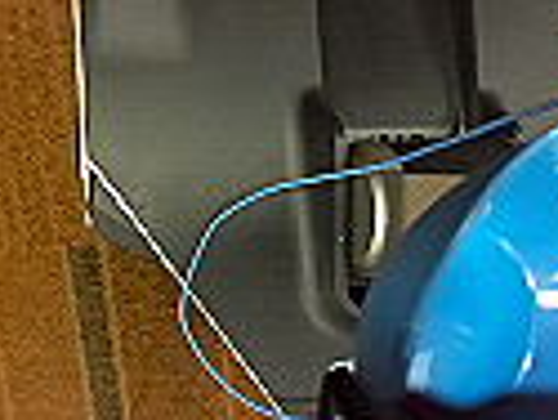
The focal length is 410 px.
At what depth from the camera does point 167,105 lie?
38.6 cm

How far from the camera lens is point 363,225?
336 millimetres

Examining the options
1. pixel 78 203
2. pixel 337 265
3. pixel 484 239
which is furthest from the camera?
pixel 78 203

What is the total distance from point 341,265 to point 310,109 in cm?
15.7

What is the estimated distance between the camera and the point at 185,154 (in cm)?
38.8

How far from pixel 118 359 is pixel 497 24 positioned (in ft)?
2.462

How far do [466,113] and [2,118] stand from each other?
2.131ft

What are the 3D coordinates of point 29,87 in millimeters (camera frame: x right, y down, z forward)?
(-374, -184, 608)

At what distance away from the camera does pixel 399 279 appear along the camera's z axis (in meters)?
0.119

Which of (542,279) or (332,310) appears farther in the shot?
(332,310)

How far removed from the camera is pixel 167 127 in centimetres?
38.6

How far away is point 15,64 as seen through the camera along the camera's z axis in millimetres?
601

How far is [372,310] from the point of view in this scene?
0.129m

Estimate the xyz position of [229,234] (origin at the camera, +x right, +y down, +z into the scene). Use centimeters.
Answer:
(-4.7, 2.4, 38.8)

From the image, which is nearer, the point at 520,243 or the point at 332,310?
the point at 520,243

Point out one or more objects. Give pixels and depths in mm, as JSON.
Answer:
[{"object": "blue bowl", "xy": [537, 270], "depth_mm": 178}]

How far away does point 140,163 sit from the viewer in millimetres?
378

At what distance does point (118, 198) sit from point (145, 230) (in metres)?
0.036
